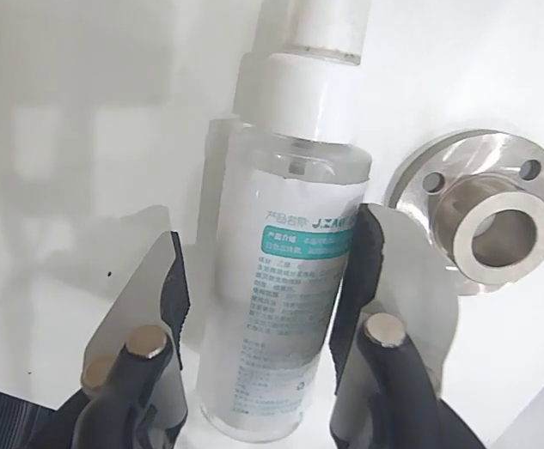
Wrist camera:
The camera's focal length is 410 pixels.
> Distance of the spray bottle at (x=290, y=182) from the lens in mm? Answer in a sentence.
The spray bottle at (x=290, y=182) has a depth from the camera of 98 mm.
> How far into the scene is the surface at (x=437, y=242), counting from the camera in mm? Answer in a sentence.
Along the camera's viewing axis, the surface at (x=437, y=242) is 131 mm out.
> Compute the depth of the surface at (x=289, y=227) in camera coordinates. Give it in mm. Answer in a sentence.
The camera sees the surface at (x=289, y=227) at a depth of 101 mm.
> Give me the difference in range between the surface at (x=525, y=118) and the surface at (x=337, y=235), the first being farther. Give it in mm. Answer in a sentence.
The range offset of the surface at (x=525, y=118) beyond the surface at (x=337, y=235) is 23 mm.
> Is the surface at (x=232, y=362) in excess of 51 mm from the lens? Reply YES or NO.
YES
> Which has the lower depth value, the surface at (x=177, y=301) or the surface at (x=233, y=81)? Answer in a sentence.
Comparing the surface at (x=177, y=301) and the surface at (x=233, y=81), the smaller distance from the camera belongs to the surface at (x=177, y=301).
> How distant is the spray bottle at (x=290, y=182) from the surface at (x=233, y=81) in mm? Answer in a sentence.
The segment joining the surface at (x=233, y=81) and the spray bottle at (x=290, y=182) has a length of 48 mm.
